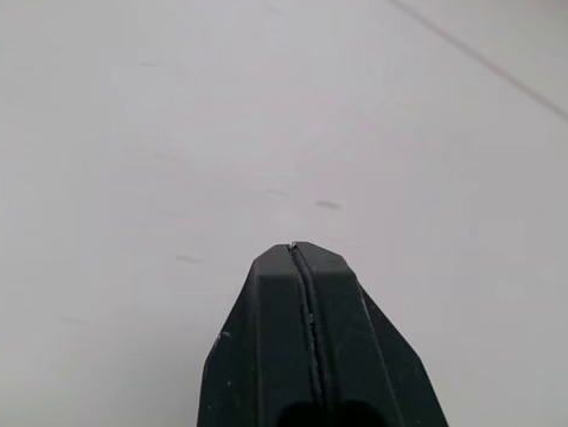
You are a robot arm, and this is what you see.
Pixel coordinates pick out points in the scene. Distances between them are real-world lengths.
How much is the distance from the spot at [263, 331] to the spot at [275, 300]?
0.2 in
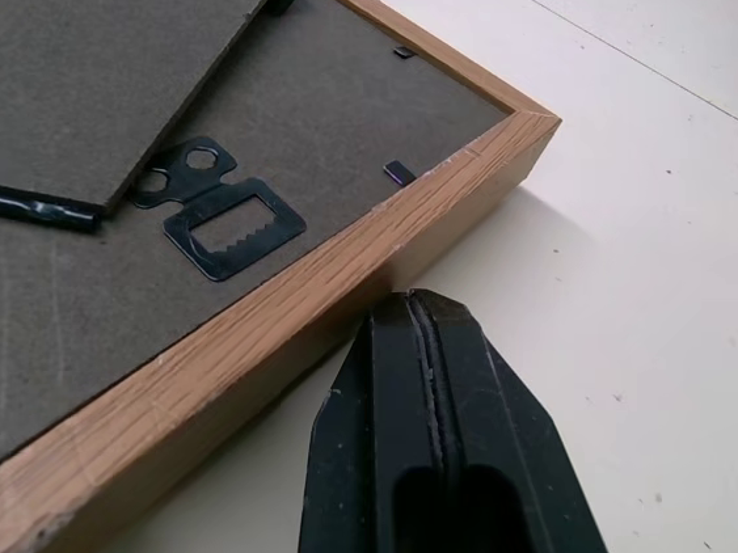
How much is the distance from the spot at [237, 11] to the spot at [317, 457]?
4.3 in
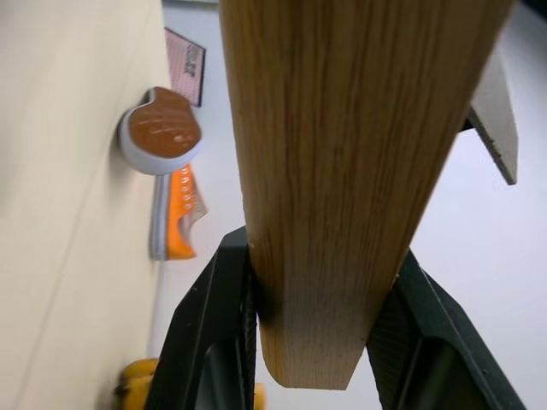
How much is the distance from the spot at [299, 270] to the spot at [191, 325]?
0.9 in
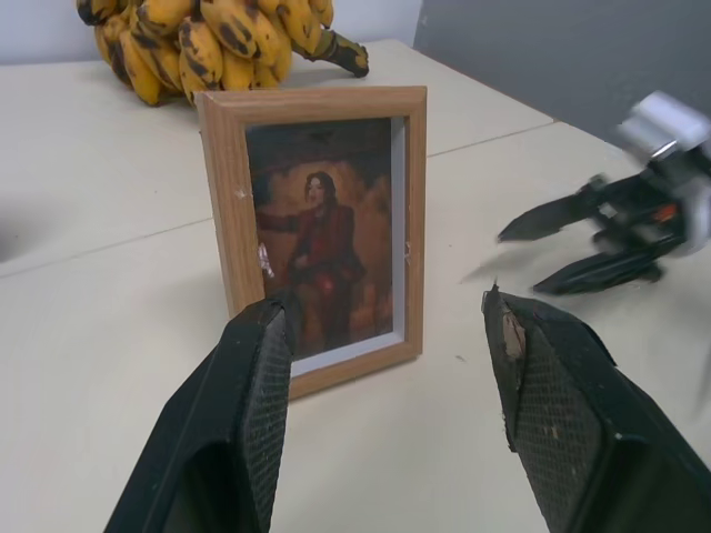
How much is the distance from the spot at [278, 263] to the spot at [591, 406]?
6.8 in
